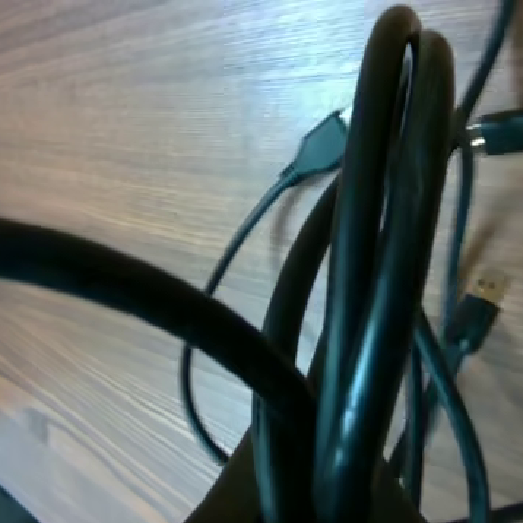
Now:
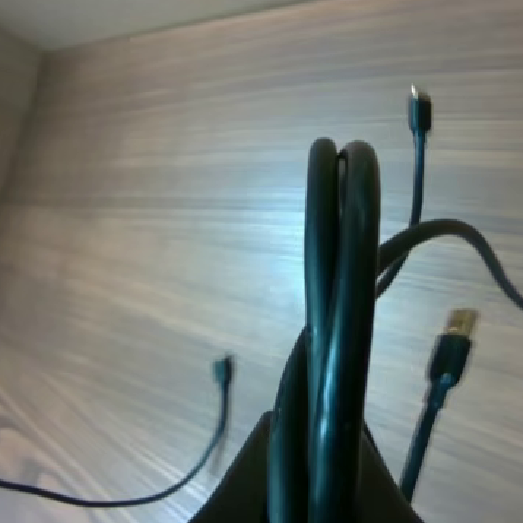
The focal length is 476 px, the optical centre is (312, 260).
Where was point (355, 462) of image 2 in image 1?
on the gripper
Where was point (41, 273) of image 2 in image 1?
out of view
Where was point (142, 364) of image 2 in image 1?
hidden
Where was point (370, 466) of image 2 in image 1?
on the gripper
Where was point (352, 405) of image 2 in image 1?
on the gripper
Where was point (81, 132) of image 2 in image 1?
out of view
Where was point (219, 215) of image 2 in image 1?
[139, 22]
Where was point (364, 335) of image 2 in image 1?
on the gripper
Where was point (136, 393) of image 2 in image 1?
[113, 330]
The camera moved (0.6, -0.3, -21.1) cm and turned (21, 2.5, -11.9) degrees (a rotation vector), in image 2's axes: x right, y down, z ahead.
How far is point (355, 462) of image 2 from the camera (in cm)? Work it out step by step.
Match in image 1: it moves with the camera, so can't triangulate
Depth by eye ≈ 6.5 cm
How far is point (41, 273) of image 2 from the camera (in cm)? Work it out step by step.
Match in image 1: out of view, so can't triangulate
Depth by eye ≈ 70.3 cm
